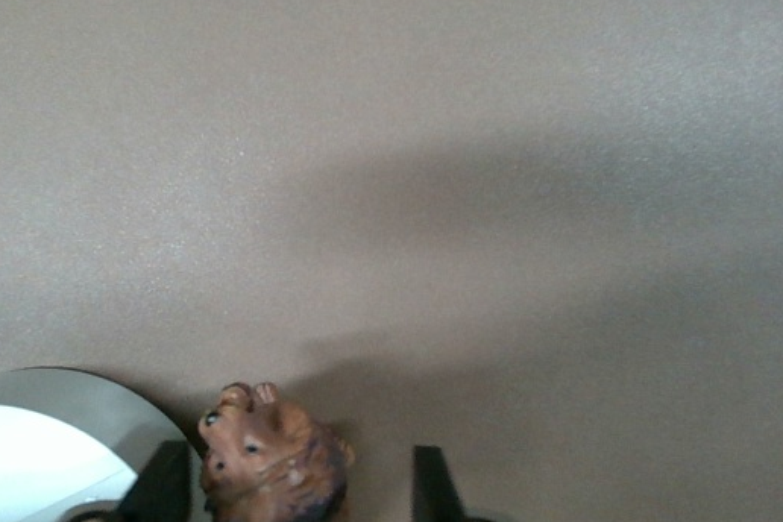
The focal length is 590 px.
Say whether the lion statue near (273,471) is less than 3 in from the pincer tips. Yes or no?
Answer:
yes
